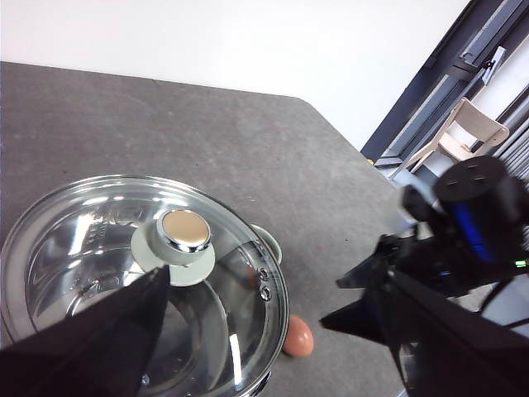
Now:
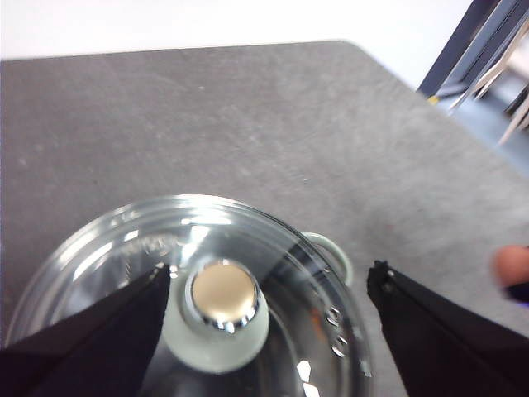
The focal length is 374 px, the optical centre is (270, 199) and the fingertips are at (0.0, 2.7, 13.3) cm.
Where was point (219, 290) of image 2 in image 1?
[182, 227]
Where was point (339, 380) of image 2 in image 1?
[262, 317]
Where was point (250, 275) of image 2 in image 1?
[205, 222]
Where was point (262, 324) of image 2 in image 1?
[208, 263]
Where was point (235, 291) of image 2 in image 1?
[193, 231]
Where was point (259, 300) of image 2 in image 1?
[209, 244]
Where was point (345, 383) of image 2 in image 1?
[267, 318]
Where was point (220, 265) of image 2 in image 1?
[184, 211]
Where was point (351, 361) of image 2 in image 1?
[273, 303]
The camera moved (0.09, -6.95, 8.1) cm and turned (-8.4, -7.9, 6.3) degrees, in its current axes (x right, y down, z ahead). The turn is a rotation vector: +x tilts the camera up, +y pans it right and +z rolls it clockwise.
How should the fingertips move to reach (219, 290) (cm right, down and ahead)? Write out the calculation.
Match in image 1: (182, 227)
Lens distortion: small
Corrected for the turn = (182, 227) rotated by (8.4, 7.9, -6.3) degrees = (236, 179)
Disparity in y = 179 - 290 = -111 px
Pixels from centre = 179 - 199 = -20 px
Depth = (focal length * move down - pixels from centre * move ahead) / disparity = (374 * (-6.95) - (-20) * 8.1) / (-111) = (-2599.3 - (-162)) / (-111) = -2437.3 / (-111) = 22.0 cm
Right of the camera = (x - centre x) * depth / focal length = (219 - 270) * 22.0 / 374 = -3.0 cm
Down from the camera = (y - centre y) * depth / focal length = (290 - 199) * 22.0 / 374 = 5.4 cm
Offset = (right, down, depth) - fingertips = (-3.0, 5.4, 22.0) - (0.0, 2.7, 13.3) = (-3.0, 2.7, 8.7) cm
Between the fingers? no
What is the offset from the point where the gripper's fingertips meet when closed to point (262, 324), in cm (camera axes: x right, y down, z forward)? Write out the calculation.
Match in image 1: (208, 263)
Lens distortion: small
Corrected for the turn = (208, 263) rotated by (8.4, 7.9, -6.3) degrees = (265, 211)
Disparity in y = 211 - 324 = -113 px
Pixels from centre = 211 - 199 = 12 px
Depth = (focal length * move down - pixels from centre * move ahead) / disparity = (374 * (-6.95) - 12 * 8.1) / (-113) = (-2599.3 - 97.2) / (-113) = -2696.5 / (-113) = 23.9 cm
Right of the camera = (x - centre x) * depth / focal length = (262 - 270) * 23.9 / 374 = -0.5 cm
Down from the camera = (y - centre y) * depth / focal length = (324 - 199) * 23.9 / 374 = 8.0 cm
Offset = (right, down, depth) - fingertips = (-0.5, 8.0, 23.9) - (0.0, 2.7, 13.3) = (-0.5, 5.3, 10.6) cm
Between the fingers? no
